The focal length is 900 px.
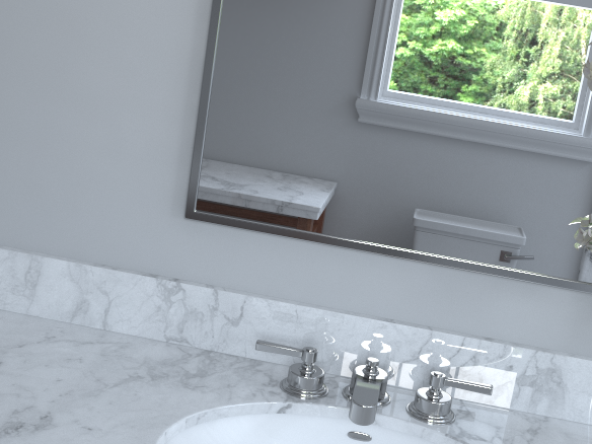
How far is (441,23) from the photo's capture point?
1361 mm

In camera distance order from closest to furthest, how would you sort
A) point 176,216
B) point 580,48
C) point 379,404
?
point 580,48
point 379,404
point 176,216

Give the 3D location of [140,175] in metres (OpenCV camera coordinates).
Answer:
(-0.26, -0.08, 1.52)

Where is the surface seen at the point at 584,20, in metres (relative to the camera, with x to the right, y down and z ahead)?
(0.43, -0.30, 1.33)

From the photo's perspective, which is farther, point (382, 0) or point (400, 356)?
point (400, 356)

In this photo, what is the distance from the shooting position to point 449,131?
54.9 inches

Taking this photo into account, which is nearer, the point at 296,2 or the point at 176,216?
the point at 296,2

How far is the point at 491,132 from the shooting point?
1384 mm

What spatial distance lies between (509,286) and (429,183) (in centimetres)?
22

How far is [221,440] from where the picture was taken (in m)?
1.35

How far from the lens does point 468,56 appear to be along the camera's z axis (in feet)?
4.48

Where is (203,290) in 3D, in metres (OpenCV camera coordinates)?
(-0.15, 0.11, 1.52)

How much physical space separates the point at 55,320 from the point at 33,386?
263 millimetres

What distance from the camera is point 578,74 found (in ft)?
4.41

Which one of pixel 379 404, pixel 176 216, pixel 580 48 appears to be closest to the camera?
pixel 580 48

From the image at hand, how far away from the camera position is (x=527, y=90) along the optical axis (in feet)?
4.47

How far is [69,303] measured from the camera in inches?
61.6

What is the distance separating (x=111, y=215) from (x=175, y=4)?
37 cm

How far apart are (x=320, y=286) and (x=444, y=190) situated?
0.88ft

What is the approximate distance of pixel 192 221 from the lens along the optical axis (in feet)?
4.98

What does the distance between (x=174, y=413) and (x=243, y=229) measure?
0.32 meters

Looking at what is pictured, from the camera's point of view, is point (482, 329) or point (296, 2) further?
point (482, 329)
